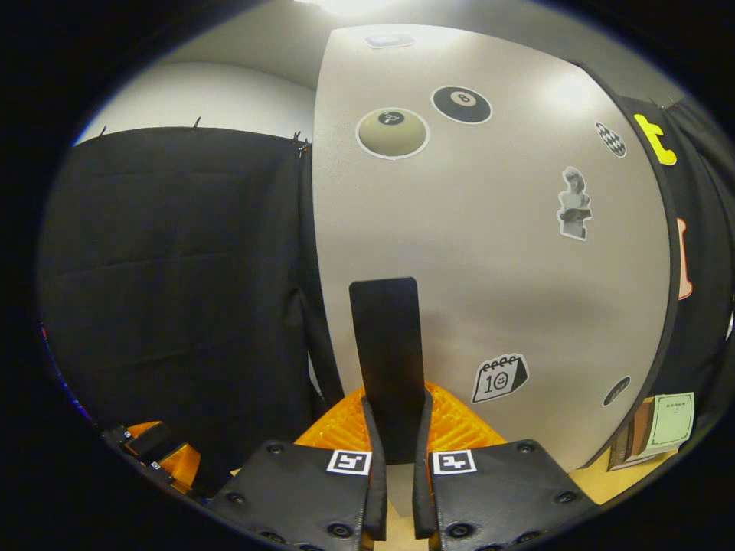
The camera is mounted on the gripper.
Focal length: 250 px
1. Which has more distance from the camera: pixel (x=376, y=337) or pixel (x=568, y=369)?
Pixel (x=568, y=369)
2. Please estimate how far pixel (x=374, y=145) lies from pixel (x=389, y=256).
9.5 centimetres
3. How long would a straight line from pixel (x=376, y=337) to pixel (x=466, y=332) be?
7.1 centimetres
